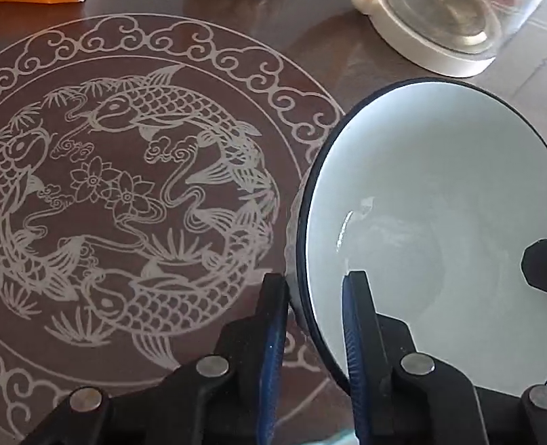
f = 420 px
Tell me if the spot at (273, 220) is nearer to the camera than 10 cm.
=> no
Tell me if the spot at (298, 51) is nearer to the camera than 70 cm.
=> yes
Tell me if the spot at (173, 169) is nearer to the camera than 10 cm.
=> no
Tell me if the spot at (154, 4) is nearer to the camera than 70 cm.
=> yes
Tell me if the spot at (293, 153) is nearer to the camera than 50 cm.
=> yes
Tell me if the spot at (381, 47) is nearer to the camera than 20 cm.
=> no
